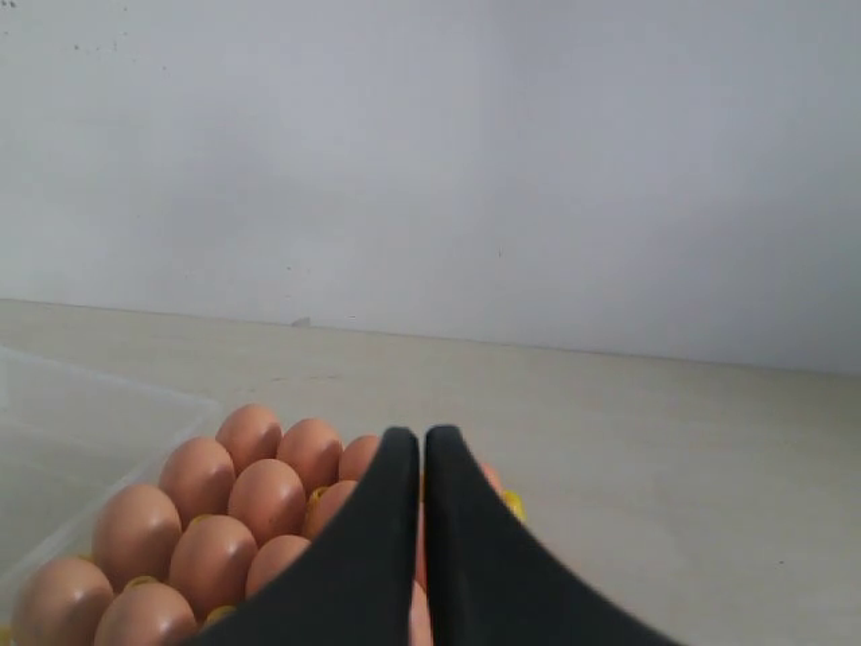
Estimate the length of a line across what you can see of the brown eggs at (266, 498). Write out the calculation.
Real size ≈ 4.6 cm
Opposite edges: (241, 473), (299, 531)
Apparent size = √((299 - 241)² + (531 - 473)²) = 82 px
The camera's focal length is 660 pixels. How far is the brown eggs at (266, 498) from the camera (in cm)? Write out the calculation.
Distance = focal length × real size / apparent size = 660 × 4.6 / 82 = 37.0 cm
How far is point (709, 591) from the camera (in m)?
0.403
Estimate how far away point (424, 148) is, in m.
0.656
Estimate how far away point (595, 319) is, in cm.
70.2
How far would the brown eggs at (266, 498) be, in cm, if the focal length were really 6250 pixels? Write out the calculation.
Distance = focal length × real size / apparent size = 6250 × 4.6 / 82 = 350.6 cm
